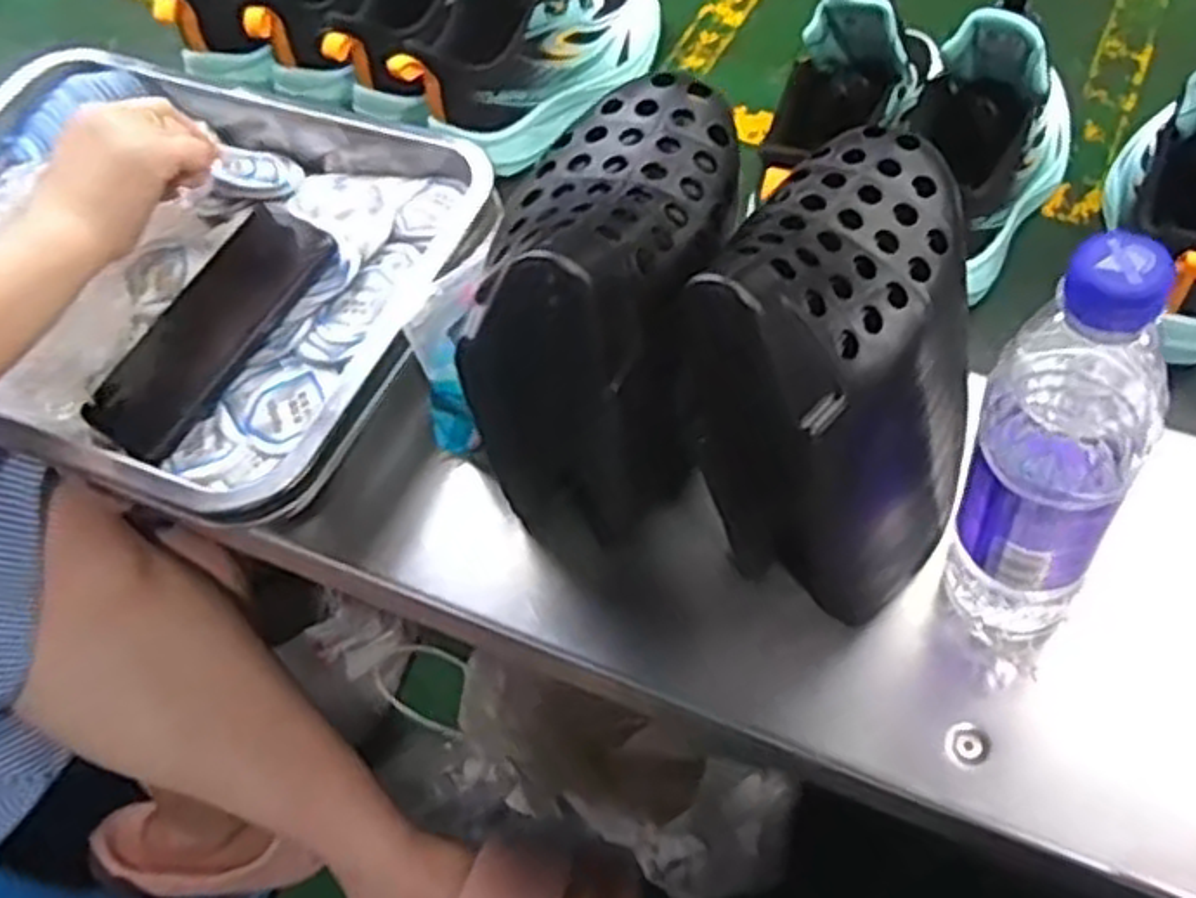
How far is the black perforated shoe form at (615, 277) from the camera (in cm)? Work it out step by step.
Opposite edges: (676, 71), (587, 533)
True size ~ 21.7 cm
Size in pixels = sqrt((676 - 587)**2 + (533 - 71)**2) = 470 px
Focal length ~ 1010 px
Depth = focal length * true size / size in pixels = 1010 * 21.7 / 470 = 46.6 cm
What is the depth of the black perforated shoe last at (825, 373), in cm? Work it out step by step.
Opposite edges: (846, 131), (846, 625)
True size ~ 22.0 cm
Size in pixels = 625 - 131 = 494 px
Depth = focal length * true size / size in pixels = 1010 * 22.0 / 494 = 45.0 cm
